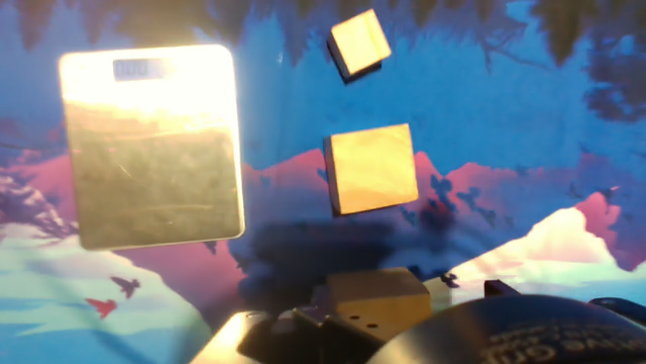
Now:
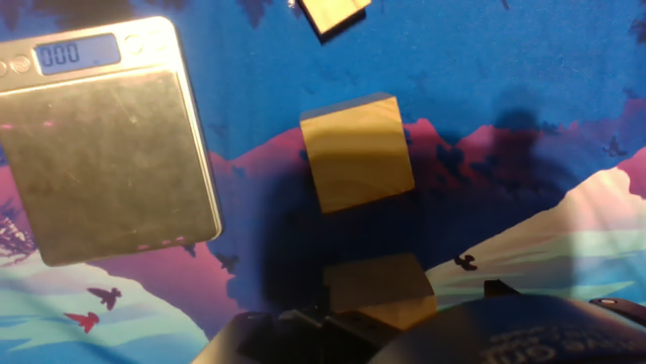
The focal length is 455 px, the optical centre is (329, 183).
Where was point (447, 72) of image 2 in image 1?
[443, 116]
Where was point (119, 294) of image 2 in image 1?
[138, 285]
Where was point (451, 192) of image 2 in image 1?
[440, 217]
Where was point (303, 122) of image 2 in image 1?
[333, 137]
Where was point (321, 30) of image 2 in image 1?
[350, 72]
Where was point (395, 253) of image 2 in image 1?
[390, 266]
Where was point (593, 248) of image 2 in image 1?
[555, 276]
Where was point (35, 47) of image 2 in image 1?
[113, 61]
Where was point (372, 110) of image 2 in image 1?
[389, 133]
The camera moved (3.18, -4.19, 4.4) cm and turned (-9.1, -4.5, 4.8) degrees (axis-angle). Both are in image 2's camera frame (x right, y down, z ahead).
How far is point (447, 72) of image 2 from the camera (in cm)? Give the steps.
Match in image 1: (443, 116)
Lens distortion: small
Corrected for the turn = (443, 116) rotated by (9.1, 4.5, -4.8) degrees = (478, 26)
Disparity in y = 26 − 72 = -46 px
Pixels from centre = 26 − 183 = -157 px
Depth = (focal length × move down − pixels from centre × move ahead) ÷ disparity = (455 × (-4.19) − (-157) × 4.4) ÷ (-46) = (-1906.45 − (-690.8)) ÷ (-46) = -1215.65 ÷ (-46) = 26.4 cm
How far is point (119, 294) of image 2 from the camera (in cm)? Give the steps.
Match in image 1: (138, 285)
Lens distortion: small
Corrected for the turn = (138, 285) rotated by (9.1, 4.5, -4.8) degrees = (189, 223)
Disparity in y = 223 − 294 = -71 px
Pixels from centre = 223 − 183 = 40 px
Depth = (focal length × move down − pixels from centre × move ahead) ÷ disparity = (455 × (-4.19) − 40 × 4.4) ÷ (-71) = (-1906.45 − 176) ÷ (-71) = -2082.45 ÷ (-71) = 29.3 cm
